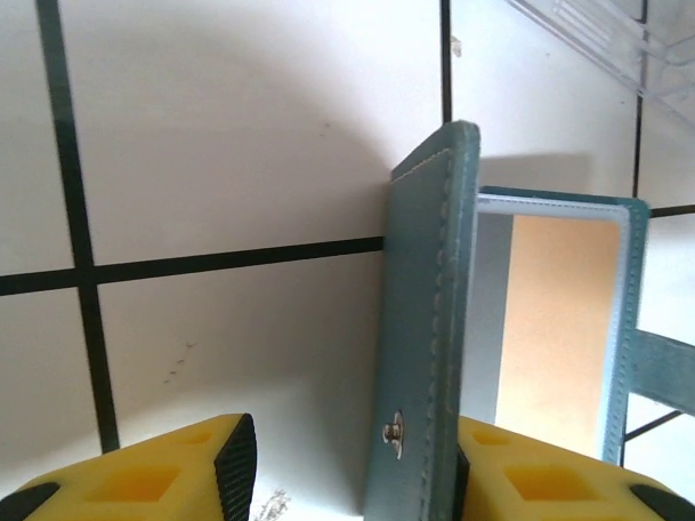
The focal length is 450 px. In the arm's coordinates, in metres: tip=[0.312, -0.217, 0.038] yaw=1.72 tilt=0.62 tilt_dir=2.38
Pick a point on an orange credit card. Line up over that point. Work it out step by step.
Orange credit card: at (557, 326)
Where the gripper would land: (286, 389)
Gap right in the picture ≈ 0.076 m
Gap up in the picture ≈ 0.014 m
Picture right, in the arm's axes = (cos(yaw), sin(yaw)) = (cos(1.72), sin(1.72)) = (-0.149, 0.989)
Picture up, in the arm's axes = (-sin(yaw), cos(yaw)) = (-0.989, -0.149)
Move = gap right × picture right + gap up × picture up = 0.076 × (-0.149, 0.989) + 0.014 × (-0.989, -0.149) = (-0.025, 0.073) m
Goal = tip + move = (0.312, -0.217) + (-0.025, 0.073) = (0.287, -0.144) m
Length of the move = √((-0.025)² + 0.073²) = 0.077 m
Lined up before the move (within 0.02 m)? 0.077 ≥ 0.02, so no
